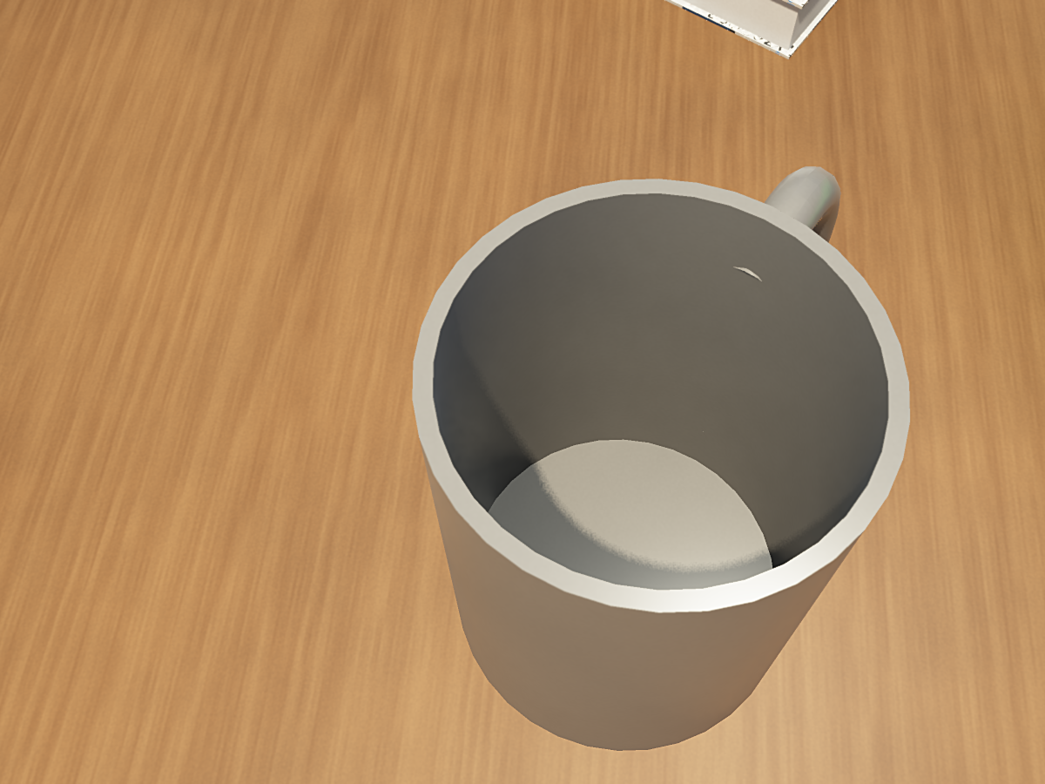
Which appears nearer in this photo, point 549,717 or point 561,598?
point 561,598

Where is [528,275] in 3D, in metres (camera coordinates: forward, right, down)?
(0.187, 0.001, -0.020)

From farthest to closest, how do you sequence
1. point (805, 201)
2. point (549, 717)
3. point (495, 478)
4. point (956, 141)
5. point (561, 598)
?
point (956, 141) → point (495, 478) → point (549, 717) → point (805, 201) → point (561, 598)

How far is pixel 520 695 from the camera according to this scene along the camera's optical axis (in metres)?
0.215

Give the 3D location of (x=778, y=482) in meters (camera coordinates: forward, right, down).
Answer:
(0.224, 0.053, 0.018)

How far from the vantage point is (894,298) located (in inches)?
10.96

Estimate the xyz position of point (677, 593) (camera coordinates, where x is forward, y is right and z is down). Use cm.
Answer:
(14.5, 2.1, 2.7)

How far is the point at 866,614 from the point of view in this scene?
0.784ft

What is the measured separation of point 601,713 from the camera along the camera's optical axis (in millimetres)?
199

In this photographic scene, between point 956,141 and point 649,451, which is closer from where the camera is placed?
point 649,451

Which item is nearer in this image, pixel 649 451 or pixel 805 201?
pixel 805 201

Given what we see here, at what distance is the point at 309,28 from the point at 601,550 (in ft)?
0.614

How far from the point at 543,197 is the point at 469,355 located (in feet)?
0.392

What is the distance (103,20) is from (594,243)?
0.219m

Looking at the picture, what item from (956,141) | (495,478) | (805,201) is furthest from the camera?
(956,141)

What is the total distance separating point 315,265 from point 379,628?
0.100 meters

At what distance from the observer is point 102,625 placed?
0.791ft

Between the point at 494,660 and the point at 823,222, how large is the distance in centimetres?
10.6

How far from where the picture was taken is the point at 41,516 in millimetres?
254

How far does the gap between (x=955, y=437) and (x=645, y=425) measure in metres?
0.076

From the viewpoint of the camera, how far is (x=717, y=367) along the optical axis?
0.216 meters

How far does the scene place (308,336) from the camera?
276mm

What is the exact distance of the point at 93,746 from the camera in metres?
0.229
